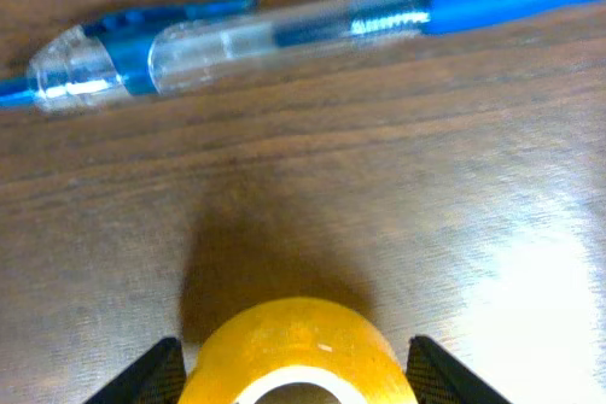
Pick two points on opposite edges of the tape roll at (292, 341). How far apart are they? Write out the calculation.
Real size ~ 4.1 cm
Opposite edges: (197, 366), (398, 366)
Size in the image = 398 - 197 = 201 px
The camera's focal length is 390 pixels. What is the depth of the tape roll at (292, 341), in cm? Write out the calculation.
Distance from the camera = focal length * real size / size in the image = 390 * 4.1 / 201 = 8.0 cm
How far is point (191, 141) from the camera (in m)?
0.09
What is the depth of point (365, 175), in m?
0.10
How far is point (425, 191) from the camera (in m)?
0.10
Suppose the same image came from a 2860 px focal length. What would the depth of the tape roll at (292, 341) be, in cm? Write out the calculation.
Distance from the camera = focal length * real size / size in the image = 2860 * 4.1 / 201 = 58.3 cm
